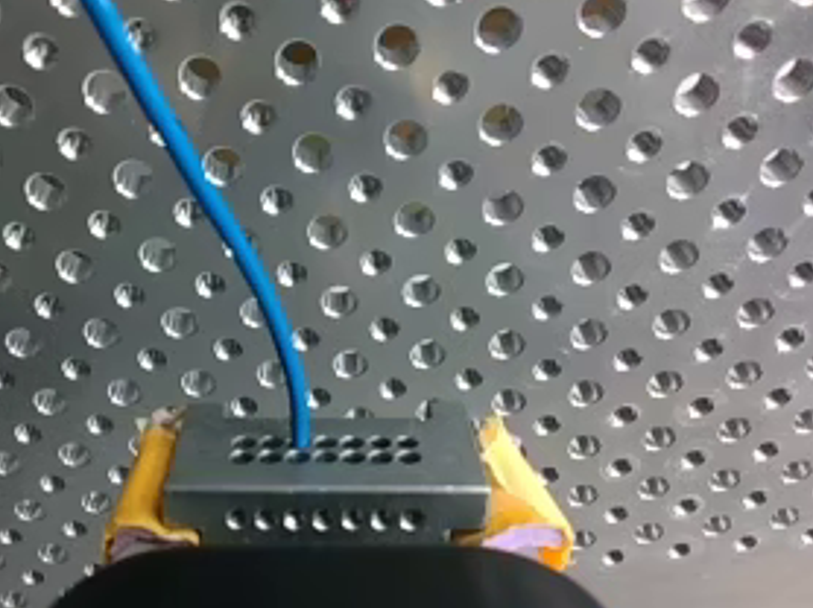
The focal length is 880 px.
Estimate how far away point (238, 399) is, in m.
0.237
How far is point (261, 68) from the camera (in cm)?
18.0
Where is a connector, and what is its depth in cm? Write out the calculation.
Position in the image: (329, 498)
Edge pixels: (170, 474), (483, 470)
Span in pixels = √((483 − 170)² + (474 − 470)²) = 313 px
Actual span ≈ 4.0 cm
Depth = focal length × actual span ÷ span in pixels = 880 × 4.0 ÷ 313 = 11.2 cm
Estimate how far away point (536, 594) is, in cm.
8.0
